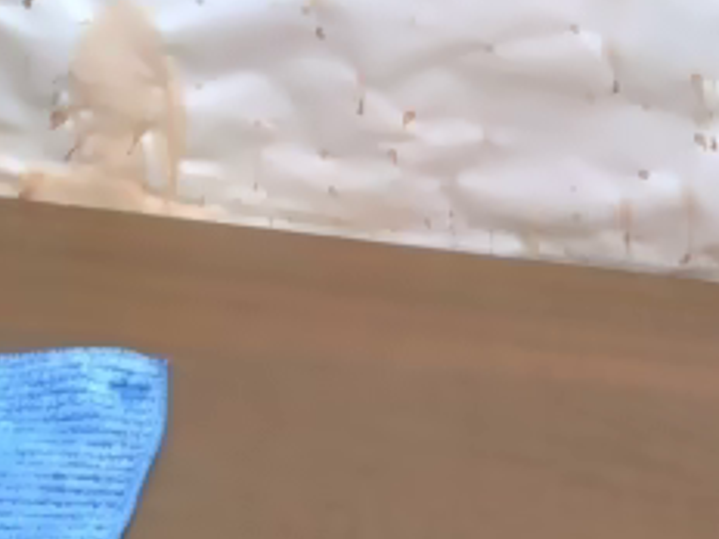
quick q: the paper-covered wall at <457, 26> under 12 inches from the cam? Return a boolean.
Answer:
false
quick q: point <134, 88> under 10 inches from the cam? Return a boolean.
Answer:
false
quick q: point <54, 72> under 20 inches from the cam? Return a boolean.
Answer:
false
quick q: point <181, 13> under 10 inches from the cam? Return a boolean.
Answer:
false
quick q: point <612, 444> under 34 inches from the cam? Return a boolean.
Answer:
true
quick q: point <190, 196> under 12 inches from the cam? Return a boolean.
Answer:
false
